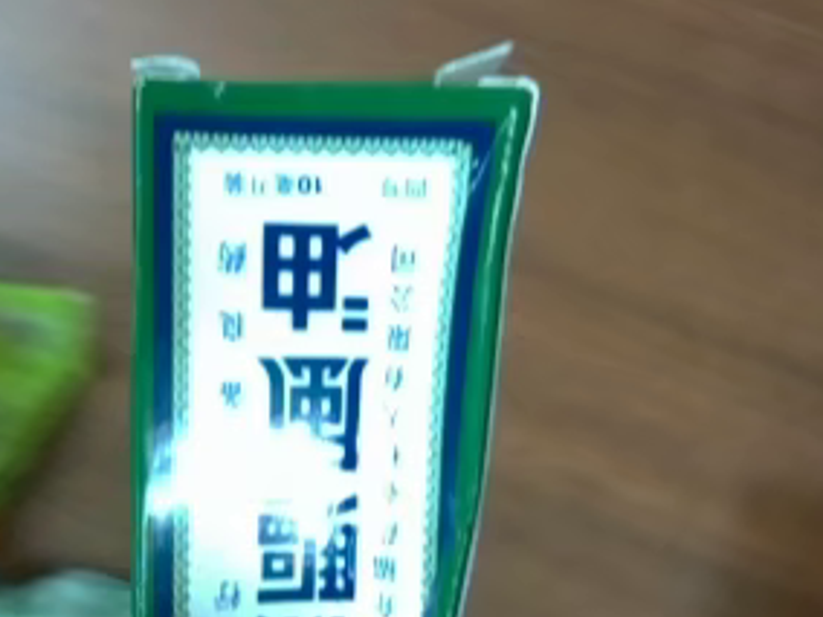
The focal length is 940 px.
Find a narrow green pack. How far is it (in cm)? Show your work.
Pixel: (328, 189)
Endpoints: (134, 492), (482, 492)
Size in pixels = 482 − 134 = 348 px
Actual size ≈ 2.7 cm
Distance from the camera = focal length × actual size / size in pixels = 940 × 2.7 / 348 = 7.3 cm
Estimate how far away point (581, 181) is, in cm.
25.1
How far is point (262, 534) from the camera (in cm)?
7.2
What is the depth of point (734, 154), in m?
0.246
